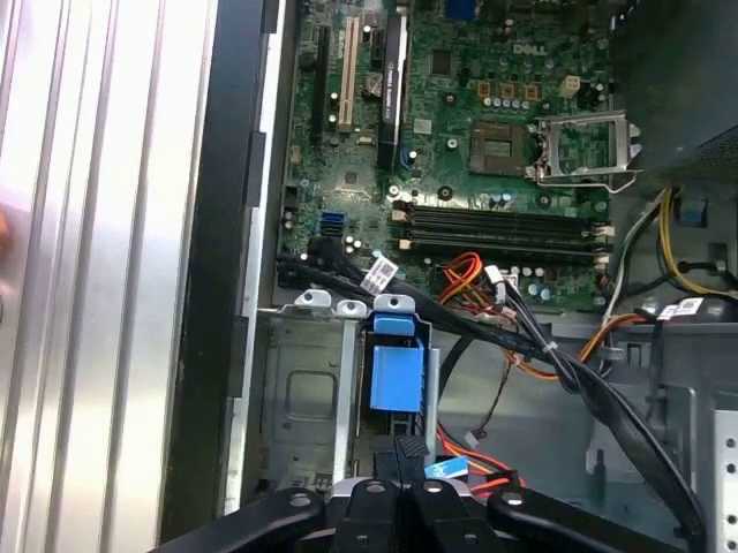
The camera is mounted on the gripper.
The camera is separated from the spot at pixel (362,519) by 9.9 cm.
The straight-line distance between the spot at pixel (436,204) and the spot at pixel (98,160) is 26.9 cm.
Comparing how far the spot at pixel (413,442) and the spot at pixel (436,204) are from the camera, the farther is the spot at pixel (436,204).
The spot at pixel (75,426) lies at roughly 34.1 cm from the camera.
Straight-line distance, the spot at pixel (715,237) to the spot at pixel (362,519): 38.3 cm.
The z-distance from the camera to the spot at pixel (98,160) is 36.2 cm.
